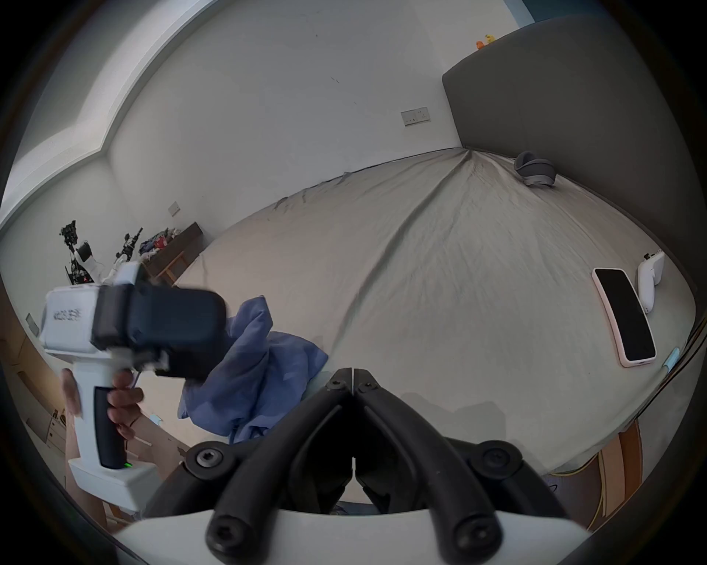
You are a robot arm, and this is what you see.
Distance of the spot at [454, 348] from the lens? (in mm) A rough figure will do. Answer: 198
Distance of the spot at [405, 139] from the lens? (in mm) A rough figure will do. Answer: 1112
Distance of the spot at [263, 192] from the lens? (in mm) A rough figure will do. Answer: 1393
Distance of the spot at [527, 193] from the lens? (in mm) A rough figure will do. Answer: 366
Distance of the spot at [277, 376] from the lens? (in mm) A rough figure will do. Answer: 207
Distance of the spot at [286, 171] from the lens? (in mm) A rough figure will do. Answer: 1288
